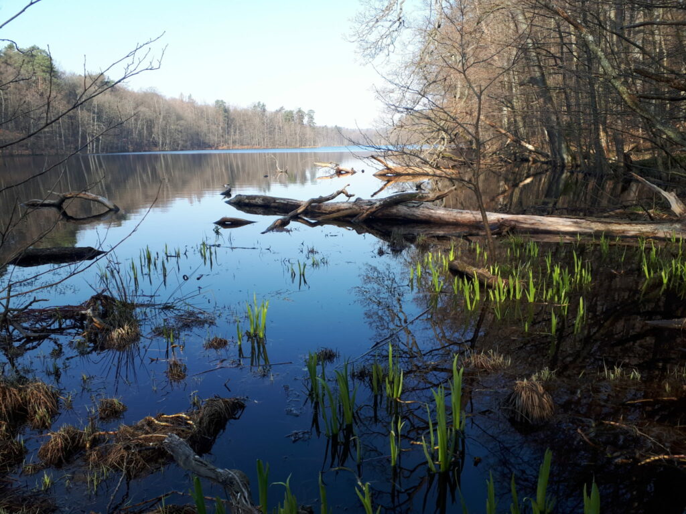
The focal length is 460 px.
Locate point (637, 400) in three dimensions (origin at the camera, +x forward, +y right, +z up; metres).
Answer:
(4.21, 2.72, -1.33)

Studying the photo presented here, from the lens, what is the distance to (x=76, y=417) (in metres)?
4.48

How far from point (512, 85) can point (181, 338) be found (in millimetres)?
25432

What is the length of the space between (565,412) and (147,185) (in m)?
30.3

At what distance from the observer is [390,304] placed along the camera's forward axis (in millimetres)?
7594

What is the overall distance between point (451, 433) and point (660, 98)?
144 inches

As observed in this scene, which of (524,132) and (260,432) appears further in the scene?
(524,132)

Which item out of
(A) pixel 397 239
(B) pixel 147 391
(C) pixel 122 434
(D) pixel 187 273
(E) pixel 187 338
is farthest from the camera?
(A) pixel 397 239

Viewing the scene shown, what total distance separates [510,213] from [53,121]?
13.1 metres

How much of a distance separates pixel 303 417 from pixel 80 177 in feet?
119

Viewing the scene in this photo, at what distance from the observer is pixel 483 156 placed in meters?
11.2

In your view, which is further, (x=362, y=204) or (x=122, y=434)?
(x=362, y=204)

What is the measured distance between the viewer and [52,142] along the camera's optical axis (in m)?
64.4

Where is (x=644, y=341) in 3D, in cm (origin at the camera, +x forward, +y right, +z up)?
(555, 367, -103)

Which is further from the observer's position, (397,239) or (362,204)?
(362,204)

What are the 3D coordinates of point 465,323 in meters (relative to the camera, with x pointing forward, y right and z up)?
(6.46, 1.73, -0.94)

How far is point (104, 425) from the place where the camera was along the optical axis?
432cm

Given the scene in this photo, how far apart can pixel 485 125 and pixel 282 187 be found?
13.0 m

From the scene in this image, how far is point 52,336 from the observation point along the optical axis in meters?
6.55

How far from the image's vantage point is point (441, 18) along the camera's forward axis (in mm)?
20484

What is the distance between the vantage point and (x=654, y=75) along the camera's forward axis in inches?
173

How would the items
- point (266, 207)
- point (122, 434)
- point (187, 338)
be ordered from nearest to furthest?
point (122, 434), point (187, 338), point (266, 207)

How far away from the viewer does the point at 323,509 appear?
7.71 ft
